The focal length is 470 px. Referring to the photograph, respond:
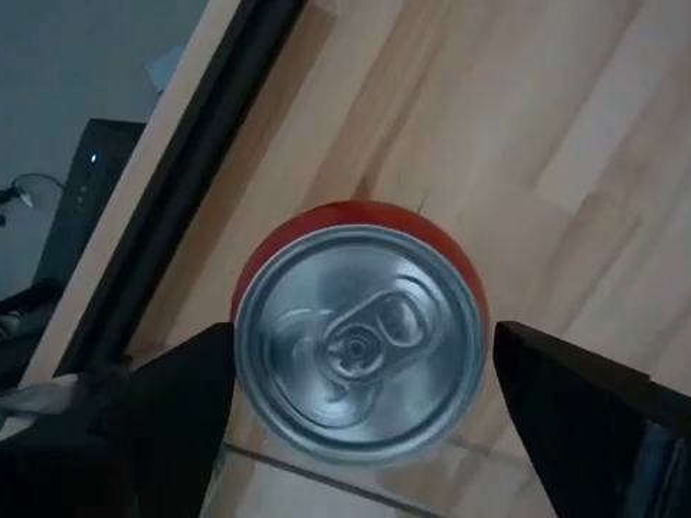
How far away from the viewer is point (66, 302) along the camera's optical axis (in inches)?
8.56

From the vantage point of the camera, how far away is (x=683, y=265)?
0.711 ft

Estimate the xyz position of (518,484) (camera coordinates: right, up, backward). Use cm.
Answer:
(8.3, -10.9, -22.7)

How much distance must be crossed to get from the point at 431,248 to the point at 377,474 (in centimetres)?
16.9

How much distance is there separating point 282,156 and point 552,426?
0.169 meters

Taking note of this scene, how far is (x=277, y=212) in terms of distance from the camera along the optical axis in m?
0.221

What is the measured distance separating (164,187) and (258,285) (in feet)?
0.414

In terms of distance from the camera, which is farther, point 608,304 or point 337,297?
point 608,304

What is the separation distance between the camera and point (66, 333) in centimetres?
21.5

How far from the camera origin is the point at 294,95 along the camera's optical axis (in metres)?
0.217

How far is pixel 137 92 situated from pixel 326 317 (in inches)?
45.04

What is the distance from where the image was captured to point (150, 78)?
1058 mm

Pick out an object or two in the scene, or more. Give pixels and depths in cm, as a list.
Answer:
- red can (357, 334): 10.1 cm

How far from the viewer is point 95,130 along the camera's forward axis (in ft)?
1.849

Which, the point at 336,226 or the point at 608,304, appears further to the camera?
the point at 608,304

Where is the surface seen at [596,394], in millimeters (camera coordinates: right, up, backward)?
(39, -21, -74)

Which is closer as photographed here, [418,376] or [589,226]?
[418,376]

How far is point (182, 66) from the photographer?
0.204m
